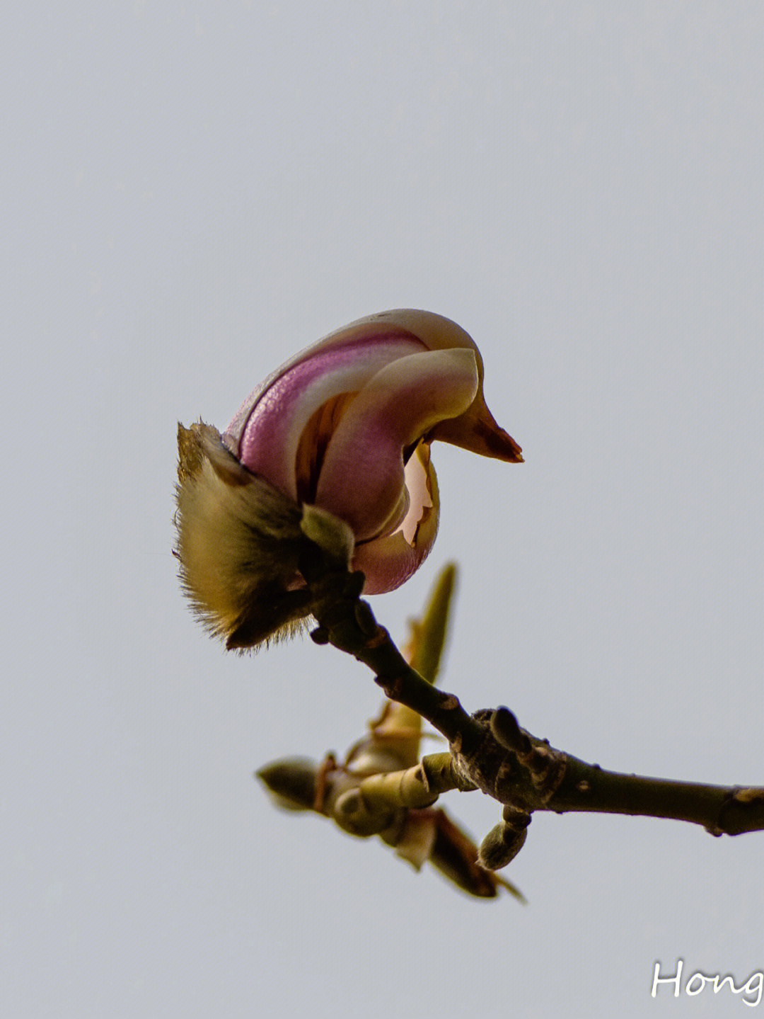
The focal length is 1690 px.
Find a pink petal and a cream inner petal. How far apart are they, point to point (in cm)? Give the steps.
Pink petal: pixel (305, 396), depth ≈ 26.4 cm
Cream inner petal: pixel (389, 434), depth ≈ 26.2 cm
Offset in the image plane ≈ 1.4 cm
Depth offset = 26.4 - 26.2 = 0.2 cm
Distance = sqrt(offset in the image plane^2 + depth offset^2) = sqrt(1.4^2 + 0.2^2) = 1.4 cm
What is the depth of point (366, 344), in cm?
26.9
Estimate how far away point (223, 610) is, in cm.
26.6
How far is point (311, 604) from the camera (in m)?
0.264
